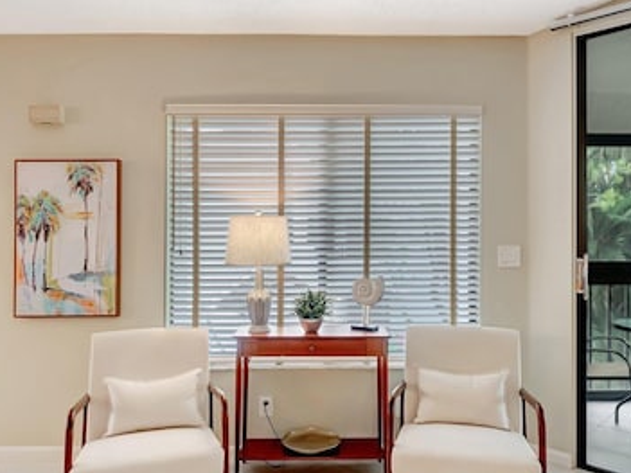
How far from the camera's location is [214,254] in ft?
10.5

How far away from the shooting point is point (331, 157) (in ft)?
10.5

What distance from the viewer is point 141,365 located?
2714 mm

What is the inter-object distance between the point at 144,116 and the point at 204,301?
1193 mm

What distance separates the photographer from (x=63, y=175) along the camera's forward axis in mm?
3103

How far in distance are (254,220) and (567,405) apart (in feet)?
6.87

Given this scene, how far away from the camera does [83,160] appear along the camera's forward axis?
3.12m

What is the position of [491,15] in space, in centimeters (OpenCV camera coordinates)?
(99, -125, 286)

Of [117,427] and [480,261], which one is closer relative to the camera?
[117,427]

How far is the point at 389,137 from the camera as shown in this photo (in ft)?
10.4

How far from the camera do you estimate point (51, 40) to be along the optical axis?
10.3 feet

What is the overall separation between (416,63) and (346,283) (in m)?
1.43

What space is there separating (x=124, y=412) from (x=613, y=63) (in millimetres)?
3213

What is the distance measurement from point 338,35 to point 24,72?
193cm

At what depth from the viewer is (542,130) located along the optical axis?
308 centimetres

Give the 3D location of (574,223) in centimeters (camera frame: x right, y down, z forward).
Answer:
(150, -8, 295)

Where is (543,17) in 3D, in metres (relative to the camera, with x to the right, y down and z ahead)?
(1.29, -1.24, 2.87)

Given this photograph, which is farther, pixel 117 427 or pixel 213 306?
pixel 213 306

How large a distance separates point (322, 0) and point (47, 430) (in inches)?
116

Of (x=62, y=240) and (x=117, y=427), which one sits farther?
(x=62, y=240)

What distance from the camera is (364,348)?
110 inches
